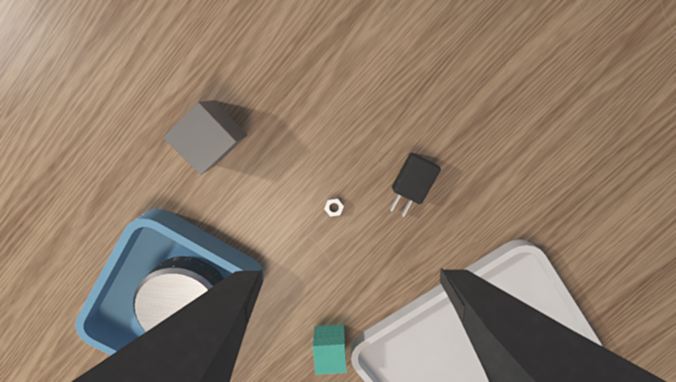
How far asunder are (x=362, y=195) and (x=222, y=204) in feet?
0.452

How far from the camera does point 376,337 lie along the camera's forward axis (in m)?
0.409

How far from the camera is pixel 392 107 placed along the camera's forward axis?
1.190 ft

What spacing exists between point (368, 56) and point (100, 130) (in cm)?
25.7

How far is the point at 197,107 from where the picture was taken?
0.319 metres

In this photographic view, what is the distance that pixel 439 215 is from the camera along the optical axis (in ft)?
1.281

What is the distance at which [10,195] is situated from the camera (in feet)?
1.253

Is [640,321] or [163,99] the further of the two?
[640,321]

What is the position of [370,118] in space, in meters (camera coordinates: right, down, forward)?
(0.030, -0.067, 0.365)

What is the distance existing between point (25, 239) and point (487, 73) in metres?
0.478

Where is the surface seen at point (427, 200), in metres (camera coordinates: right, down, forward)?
(0.088, 0.010, 0.386)

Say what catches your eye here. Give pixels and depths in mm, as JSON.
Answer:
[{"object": "cube", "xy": [205, 136], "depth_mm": 325}, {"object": "tray", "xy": [439, 333], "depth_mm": 422}, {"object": "nut", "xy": [337, 210], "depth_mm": 383}, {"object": "block", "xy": [329, 349], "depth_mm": 391}, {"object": "charger", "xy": [414, 180], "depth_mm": 363}, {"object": "can", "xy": [172, 288], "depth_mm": 367}]

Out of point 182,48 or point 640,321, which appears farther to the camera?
point 640,321

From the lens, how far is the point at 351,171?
0.378m

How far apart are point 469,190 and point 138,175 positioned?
32.1 cm

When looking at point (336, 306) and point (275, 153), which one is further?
point (336, 306)

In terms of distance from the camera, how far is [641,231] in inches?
15.61

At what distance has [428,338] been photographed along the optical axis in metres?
0.424
